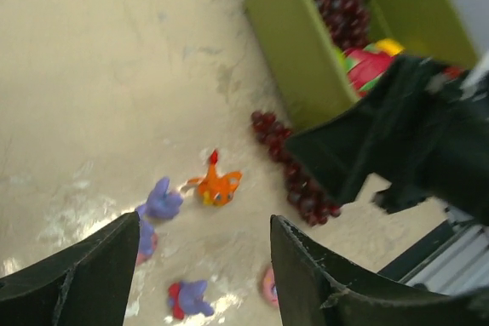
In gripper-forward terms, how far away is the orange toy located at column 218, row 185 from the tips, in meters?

0.182 meters

